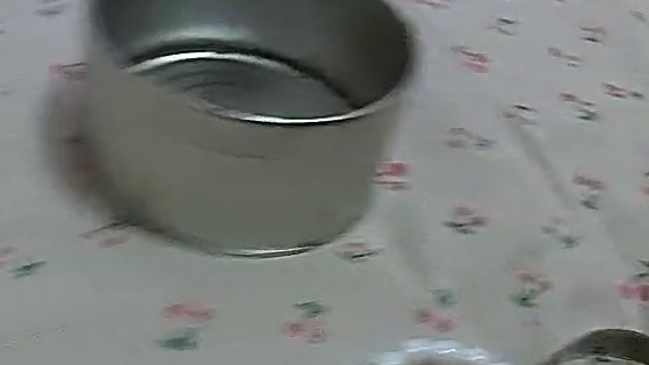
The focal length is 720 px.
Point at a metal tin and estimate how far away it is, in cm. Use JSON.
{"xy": [250, 79], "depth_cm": 24.4}
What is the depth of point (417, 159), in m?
0.23
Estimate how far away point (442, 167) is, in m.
0.23
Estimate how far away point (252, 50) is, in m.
0.25
